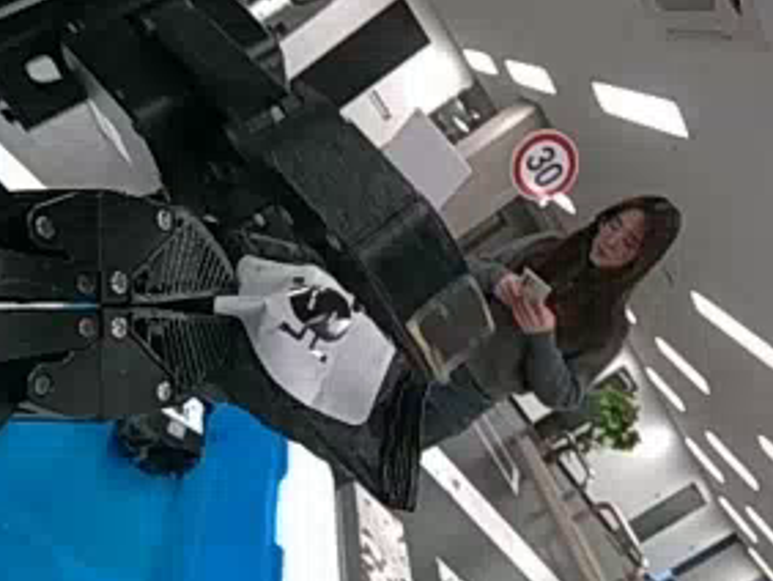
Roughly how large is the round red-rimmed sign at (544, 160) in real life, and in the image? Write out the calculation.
Real size ≈ 48.4 cm
Endpoints: (544, 130), (544, 201)
Size in the image = 201 - 130 = 71 px
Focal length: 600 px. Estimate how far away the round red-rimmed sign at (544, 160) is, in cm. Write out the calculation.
Distance from the camera = focal length × real size / size in the image = 600 × 48.4 / 71 = 409.0 cm
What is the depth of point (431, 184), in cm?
150.7
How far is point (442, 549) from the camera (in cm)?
335.5
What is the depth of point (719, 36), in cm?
299.6
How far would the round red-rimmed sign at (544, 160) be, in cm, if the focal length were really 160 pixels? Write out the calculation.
Distance from the camera = focal length × real size / size in the image = 160 × 48.4 / 71 = 109.1 cm
